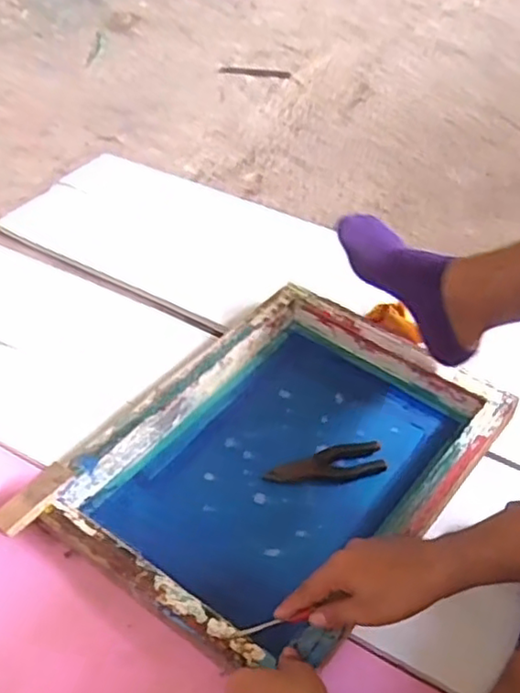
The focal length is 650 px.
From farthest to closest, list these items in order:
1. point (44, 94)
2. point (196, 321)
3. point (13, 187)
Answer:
point (44, 94) > point (13, 187) > point (196, 321)

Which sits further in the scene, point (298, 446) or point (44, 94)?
point (44, 94)

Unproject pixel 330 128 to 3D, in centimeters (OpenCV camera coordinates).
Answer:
(14.0, -39.6, 130.8)

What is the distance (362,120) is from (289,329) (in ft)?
1.90

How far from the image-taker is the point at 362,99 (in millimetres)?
1363

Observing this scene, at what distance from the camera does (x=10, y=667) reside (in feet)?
1.98

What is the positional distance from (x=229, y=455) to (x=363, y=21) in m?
1.24

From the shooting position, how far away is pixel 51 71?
1478 millimetres

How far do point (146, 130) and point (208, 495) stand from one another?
817 millimetres

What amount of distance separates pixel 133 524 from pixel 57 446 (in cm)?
15.3

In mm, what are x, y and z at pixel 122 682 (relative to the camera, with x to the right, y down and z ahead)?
(-135, 328, 599)

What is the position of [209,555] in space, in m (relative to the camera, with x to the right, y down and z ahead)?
(-0.056, 0.231, 0.689)

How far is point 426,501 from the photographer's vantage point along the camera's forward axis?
662 mm

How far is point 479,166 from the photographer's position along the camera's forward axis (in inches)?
46.02

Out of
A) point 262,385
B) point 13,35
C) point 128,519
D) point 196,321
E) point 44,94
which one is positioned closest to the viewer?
point 128,519

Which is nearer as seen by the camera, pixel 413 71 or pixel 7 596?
pixel 7 596

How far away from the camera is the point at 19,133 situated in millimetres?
1319

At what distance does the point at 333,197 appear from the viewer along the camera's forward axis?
1.15 metres

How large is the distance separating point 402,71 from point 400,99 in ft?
0.37

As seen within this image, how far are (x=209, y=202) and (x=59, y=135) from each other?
1.098 feet

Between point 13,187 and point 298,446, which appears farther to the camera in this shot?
point 13,187

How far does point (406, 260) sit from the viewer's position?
2.544ft

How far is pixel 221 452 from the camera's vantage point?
78.7 centimetres
